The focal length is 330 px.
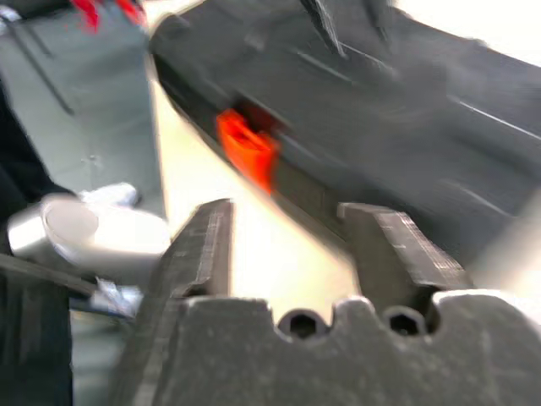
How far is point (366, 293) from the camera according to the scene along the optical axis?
3.67 inches

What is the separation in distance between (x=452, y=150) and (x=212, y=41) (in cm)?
14.6

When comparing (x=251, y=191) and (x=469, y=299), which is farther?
(x=251, y=191)

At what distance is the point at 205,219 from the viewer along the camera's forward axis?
0.292 ft

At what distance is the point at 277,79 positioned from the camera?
0.178 meters

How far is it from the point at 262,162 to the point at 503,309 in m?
0.121

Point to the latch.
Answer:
[246,147]

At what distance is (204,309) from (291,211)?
0.431 feet

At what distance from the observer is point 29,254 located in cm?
30.7

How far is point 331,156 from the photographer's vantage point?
0.486 feet

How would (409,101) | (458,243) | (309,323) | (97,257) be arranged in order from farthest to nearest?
(97,257) > (409,101) > (458,243) > (309,323)

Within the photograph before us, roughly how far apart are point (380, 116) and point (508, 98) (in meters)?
0.064

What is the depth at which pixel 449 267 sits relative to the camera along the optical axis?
0.238ft

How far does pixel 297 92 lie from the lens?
0.171m

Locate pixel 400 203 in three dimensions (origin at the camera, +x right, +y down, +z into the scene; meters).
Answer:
(0.054, 0.000, 0.134)

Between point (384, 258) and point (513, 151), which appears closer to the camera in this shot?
point (384, 258)

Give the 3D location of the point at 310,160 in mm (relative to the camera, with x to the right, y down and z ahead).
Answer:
(20, -19, 150)

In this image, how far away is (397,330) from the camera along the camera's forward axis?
0.064 metres
